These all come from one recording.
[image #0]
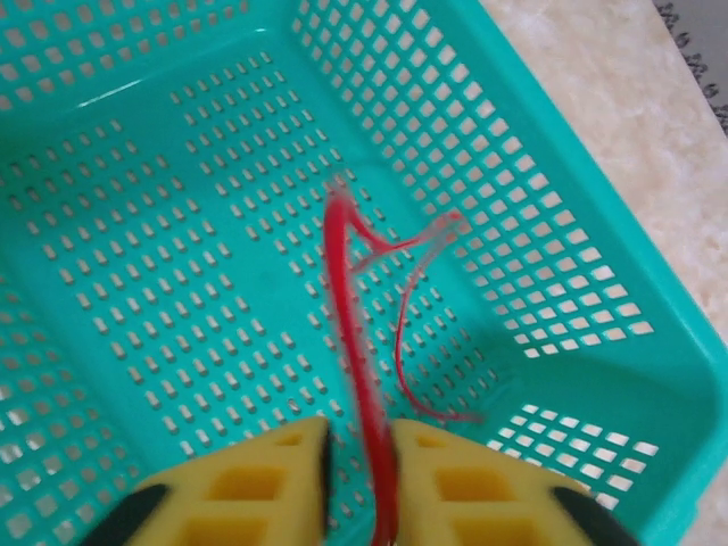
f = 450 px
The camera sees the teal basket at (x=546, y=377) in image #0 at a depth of 25.9cm.
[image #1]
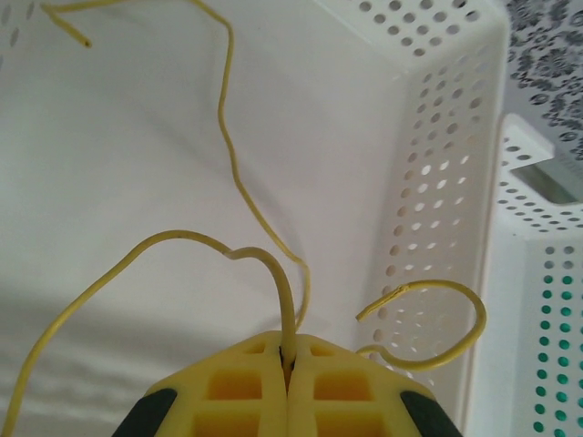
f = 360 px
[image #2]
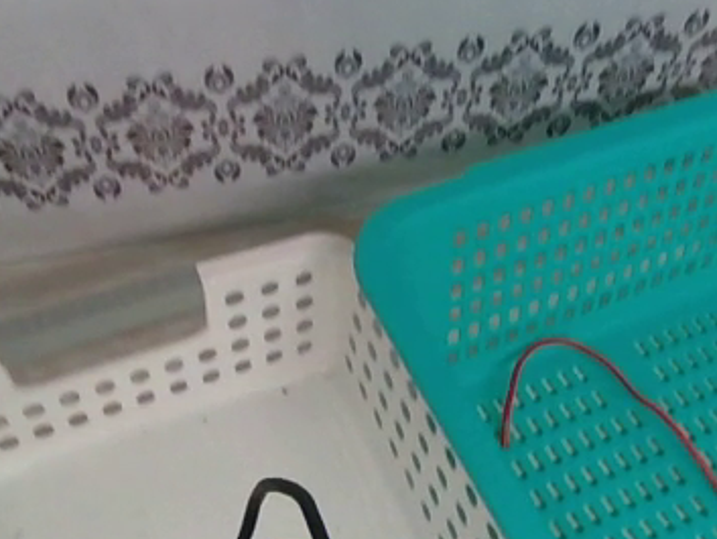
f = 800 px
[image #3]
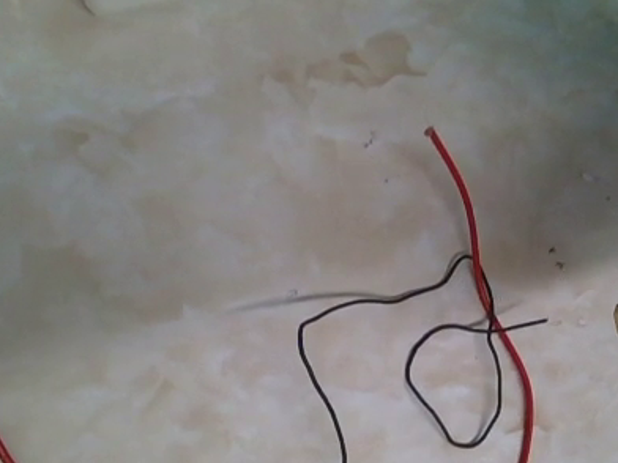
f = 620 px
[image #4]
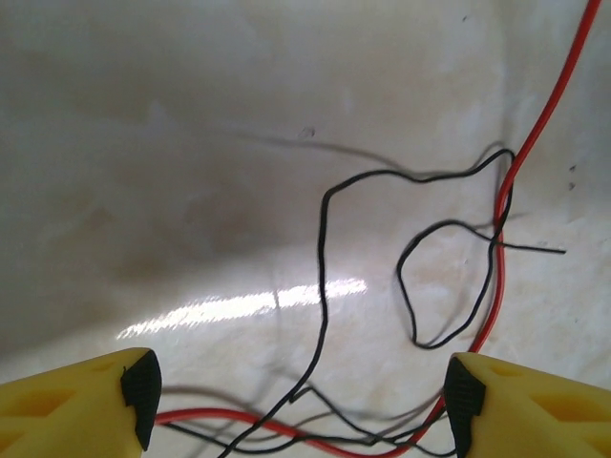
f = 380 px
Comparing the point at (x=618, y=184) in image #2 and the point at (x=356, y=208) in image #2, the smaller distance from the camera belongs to the point at (x=618, y=184) in image #2.
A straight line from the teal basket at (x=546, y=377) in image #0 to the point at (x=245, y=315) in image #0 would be 17.6cm long.
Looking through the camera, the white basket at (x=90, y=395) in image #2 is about 32.2cm away.
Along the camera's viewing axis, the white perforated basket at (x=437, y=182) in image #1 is 24.0cm out.
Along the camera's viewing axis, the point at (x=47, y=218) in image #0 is 22.3cm out.
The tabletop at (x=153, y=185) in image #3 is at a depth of 26.8cm.
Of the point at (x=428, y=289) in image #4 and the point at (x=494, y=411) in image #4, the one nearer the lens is the point at (x=494, y=411) in image #4.
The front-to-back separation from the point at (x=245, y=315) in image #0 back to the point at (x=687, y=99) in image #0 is 14.4cm.
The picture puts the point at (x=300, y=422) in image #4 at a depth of 14.5cm.
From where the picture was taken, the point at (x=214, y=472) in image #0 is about 6.9cm away.
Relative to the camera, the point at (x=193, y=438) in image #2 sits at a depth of 34.7cm.
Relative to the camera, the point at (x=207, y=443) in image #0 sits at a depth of 22.3cm.
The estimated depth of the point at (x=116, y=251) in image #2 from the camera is 41.6cm.
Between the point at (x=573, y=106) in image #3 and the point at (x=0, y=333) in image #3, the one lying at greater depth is the point at (x=573, y=106) in image #3.
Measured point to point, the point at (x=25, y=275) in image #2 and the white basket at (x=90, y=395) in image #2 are 11.2cm apart.
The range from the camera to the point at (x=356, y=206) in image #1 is 25.9cm.
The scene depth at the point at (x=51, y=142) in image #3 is 26.3cm.
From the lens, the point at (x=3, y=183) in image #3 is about 25.4cm away.
